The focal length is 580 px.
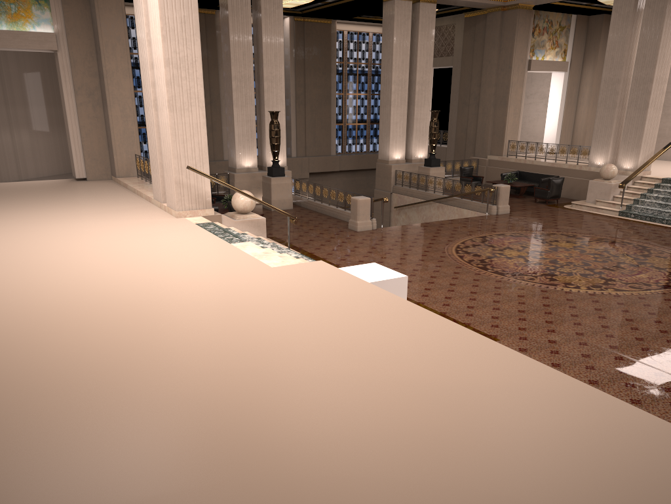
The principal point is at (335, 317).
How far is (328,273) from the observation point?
7543mm

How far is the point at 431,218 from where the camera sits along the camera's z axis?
1913 centimetres

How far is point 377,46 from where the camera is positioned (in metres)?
27.1

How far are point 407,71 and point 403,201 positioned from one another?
14.6 feet

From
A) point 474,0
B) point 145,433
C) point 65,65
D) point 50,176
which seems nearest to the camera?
point 145,433

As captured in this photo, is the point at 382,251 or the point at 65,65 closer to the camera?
the point at 382,251

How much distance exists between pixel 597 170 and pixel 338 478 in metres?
18.4

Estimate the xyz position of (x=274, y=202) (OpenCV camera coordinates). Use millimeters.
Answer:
(-1821, -3440, 17158)

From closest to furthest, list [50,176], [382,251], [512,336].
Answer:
[512,336]
[382,251]
[50,176]

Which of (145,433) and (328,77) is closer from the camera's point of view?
(145,433)

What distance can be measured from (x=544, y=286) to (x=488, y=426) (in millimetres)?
7006

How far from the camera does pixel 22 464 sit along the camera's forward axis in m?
3.55

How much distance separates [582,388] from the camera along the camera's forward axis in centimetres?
454

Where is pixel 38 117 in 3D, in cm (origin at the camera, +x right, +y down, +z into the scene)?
(-1087, -734, 2117)

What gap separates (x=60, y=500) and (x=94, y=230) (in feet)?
24.9

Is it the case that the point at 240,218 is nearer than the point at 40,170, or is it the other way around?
the point at 240,218

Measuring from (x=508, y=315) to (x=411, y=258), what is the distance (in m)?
3.62

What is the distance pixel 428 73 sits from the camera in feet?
66.9

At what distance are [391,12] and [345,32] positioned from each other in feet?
24.9

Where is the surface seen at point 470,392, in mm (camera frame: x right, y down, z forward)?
(1047, 575, 4468)

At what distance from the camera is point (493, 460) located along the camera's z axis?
363 centimetres

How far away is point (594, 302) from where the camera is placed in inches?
373

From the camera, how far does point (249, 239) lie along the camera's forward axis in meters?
9.99
